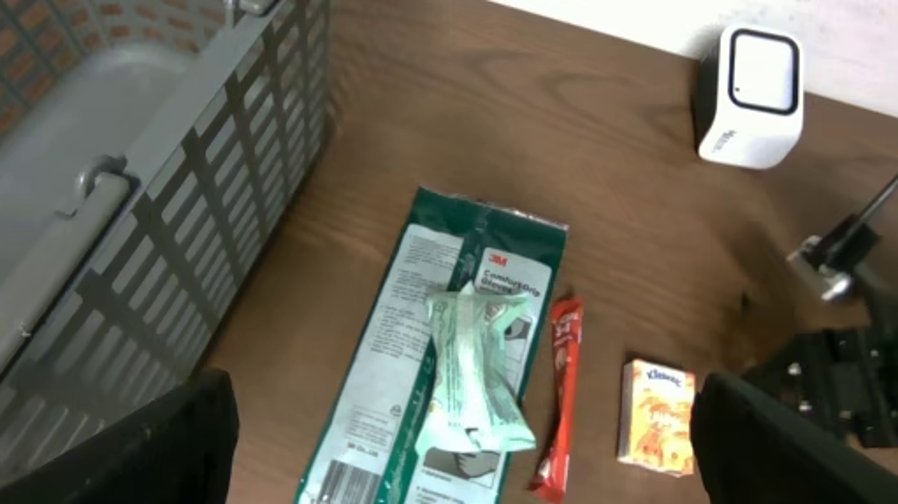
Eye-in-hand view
nearer to end effector the pale green pouch located at (475, 418) vs the green packet ... the pale green pouch
the slim red sachet offset left or right of the fingertips ... 6 cm to the right
the slim red sachet vertical offset from gripper line, end-effector frame ... 28 cm down
